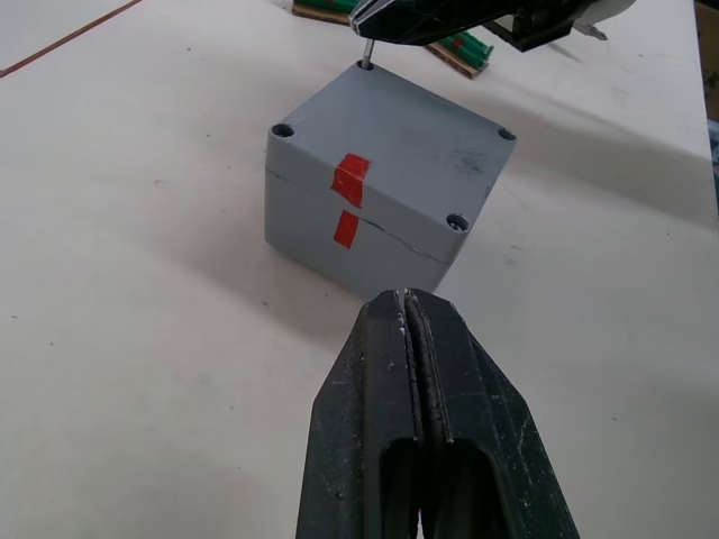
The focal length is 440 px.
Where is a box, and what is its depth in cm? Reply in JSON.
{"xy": [383, 171], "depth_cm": 14.9}
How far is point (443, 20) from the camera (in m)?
0.18
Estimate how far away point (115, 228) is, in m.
0.18
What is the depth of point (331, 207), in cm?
15.6
